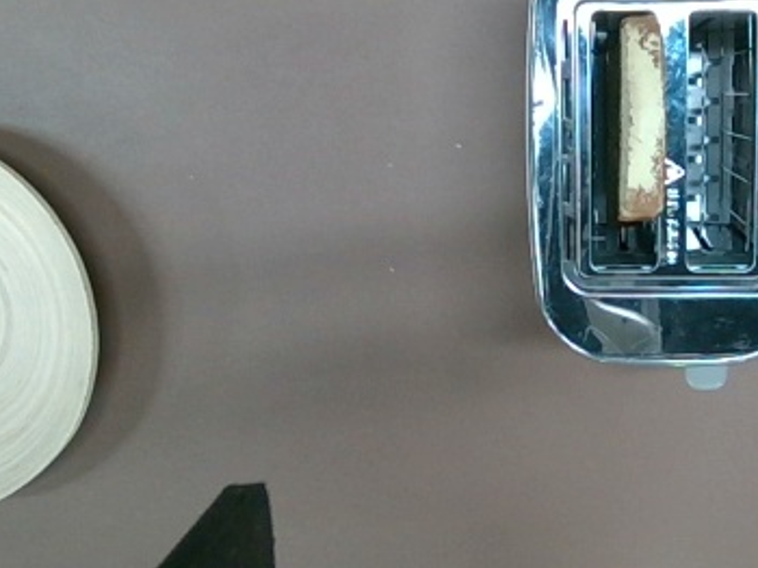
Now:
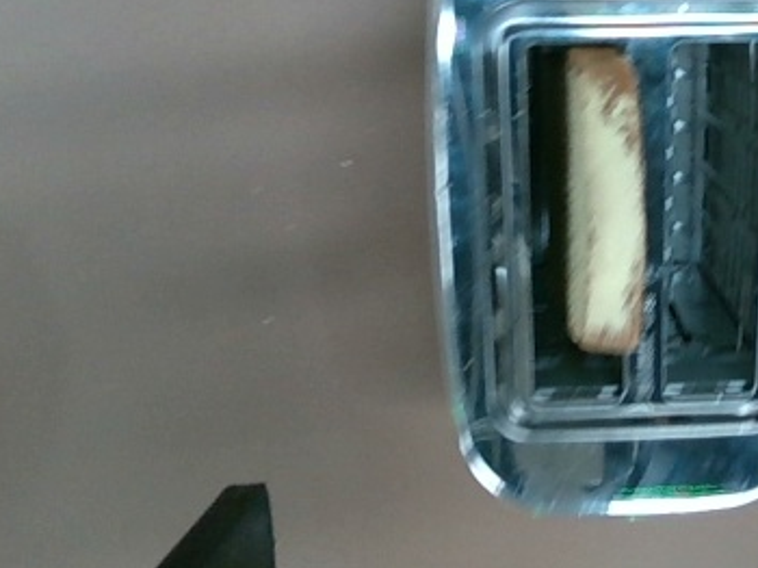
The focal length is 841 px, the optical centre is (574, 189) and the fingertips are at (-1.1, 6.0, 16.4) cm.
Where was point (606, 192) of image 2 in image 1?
[640, 91]
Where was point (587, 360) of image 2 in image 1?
[631, 244]
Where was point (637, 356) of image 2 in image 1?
[666, 226]
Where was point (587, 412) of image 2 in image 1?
[630, 275]
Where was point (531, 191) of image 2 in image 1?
[592, 117]
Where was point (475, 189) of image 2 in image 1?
[555, 108]
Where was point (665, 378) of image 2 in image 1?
[688, 260]
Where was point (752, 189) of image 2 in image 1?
[751, 122]
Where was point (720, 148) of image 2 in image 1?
[741, 117]
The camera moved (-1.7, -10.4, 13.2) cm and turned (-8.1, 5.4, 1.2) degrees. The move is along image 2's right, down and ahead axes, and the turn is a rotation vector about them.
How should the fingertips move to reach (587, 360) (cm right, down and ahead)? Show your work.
In image 1: (631, 244)
Lens distortion: small
Without the rotation = (631, 244) rotated by (8.1, -5.4, -1.2) degrees = (551, 124)
Disparity in y = 124 − 360 = -236 px
Pixels from centre = 124 − 189 = -65 px
Depth = (focal length × move down − pixels from centre × move ahead) ÷ disparity = (841 × (-10.4) − (-65) × 13.2) ÷ (-236) = (-8746.4 − (-858)) ÷ (-236) = -7888.4 ÷ (-236) = 33.4 cm
Right of the camera = (x − centre x) × depth ÷ focal length = (587 − 574) × 33.4 ÷ 841 = 0.5 cm
Down from the camera = (y − centre y) × depth ÷ focal length = (360 − 189) × 33.4 ÷ 841 = 6.8 cm
Offset = (right, down, depth) − fingertips = (0.5, 6.8, 33.4) − (-1.1, 6.0, 16.4) = (1.6, 0.8, 17.0) cm
Would closing now pinch that exact spot? no
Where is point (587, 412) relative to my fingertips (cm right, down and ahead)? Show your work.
In image 1: (630, 275)
Lens distortion: small
Without the rotation = (630, 275) rotated by (8.1, -5.4, -1.2) degrees = (551, 155)
Disparity in y = 155 − 412 = -257 px
Pixels from centre = 155 − 189 = -34 px
Depth = (focal length × move down − pixels from centre × move ahead) ÷ disparity = (841 × (-10.4) − (-34) × 13.2) ÷ (-257) = (-8746.4 − (-448.8)) ÷ (-257) = -8297.6 ÷ (-257) = 32.3 cm
Right of the camera = (x − centre x) × depth ÷ focal length = (587 − 574) × 32.3 ÷ 841 = 0.5 cm
Down from the camera = (y − centre y) × depth ÷ focal length = (412 − 189) × 32.3 ÷ 841 = 8.6 cm
Offset = (right, down, depth) − fingertips = (0.5, 8.6, 32.3) − (-1.1, 6.0, 16.4) = (1.6, 2.6, 15.9) cm
Would closing now pinch that exact spot? no
